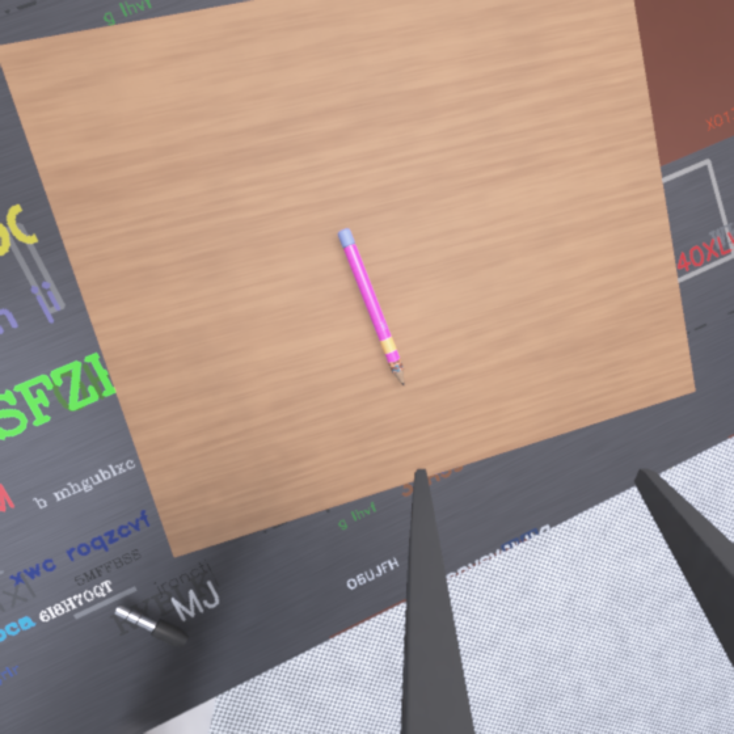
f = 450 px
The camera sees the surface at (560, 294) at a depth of 34.2 centimeters.
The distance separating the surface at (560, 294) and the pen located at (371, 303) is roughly 14.7 centimeters.
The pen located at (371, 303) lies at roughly 31.1 centimeters from the camera.
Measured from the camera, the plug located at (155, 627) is 31.6 centimeters away.
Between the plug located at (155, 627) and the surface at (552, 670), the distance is 142.9 centimeters.
